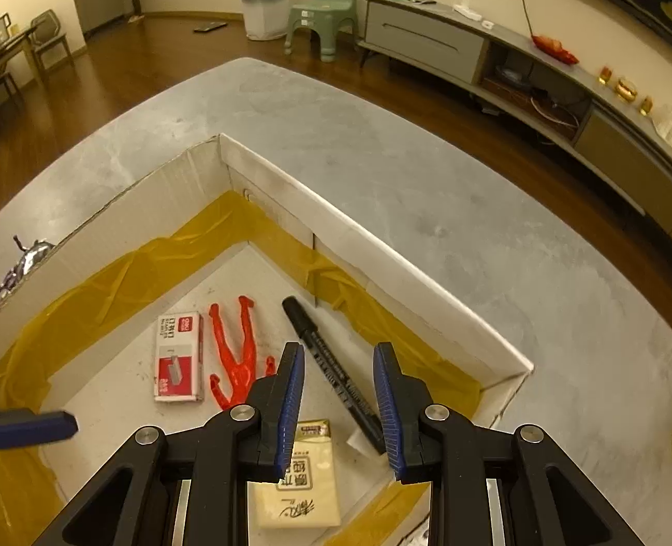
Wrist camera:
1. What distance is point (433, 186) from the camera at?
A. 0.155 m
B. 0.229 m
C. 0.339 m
C
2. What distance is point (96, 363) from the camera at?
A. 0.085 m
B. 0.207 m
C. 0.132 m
B
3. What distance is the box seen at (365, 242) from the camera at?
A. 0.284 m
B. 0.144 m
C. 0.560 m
B
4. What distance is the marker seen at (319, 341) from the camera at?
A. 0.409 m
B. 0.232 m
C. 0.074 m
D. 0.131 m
B
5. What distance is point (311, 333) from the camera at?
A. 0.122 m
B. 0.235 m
B
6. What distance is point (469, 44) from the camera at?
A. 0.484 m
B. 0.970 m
B
